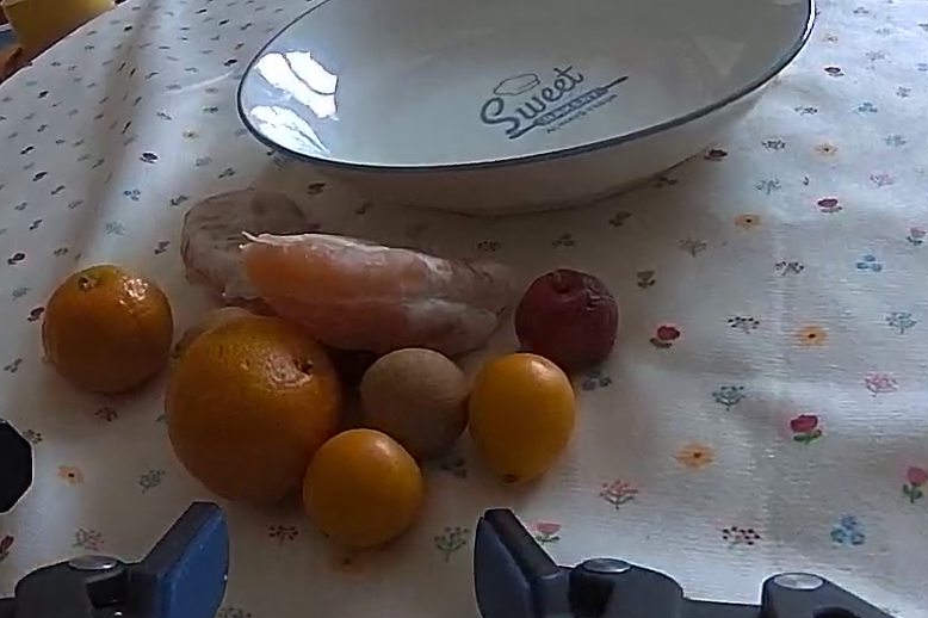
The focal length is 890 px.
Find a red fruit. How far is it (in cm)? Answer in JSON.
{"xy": [565, 320], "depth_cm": 20.6}
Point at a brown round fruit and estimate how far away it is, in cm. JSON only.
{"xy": [414, 401], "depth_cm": 19.3}
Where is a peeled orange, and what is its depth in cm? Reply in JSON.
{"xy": [372, 288], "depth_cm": 20.5}
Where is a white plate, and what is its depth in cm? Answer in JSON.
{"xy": [527, 61], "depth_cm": 33.9}
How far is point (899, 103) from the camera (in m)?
0.26
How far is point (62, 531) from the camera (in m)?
0.22
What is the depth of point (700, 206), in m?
0.25
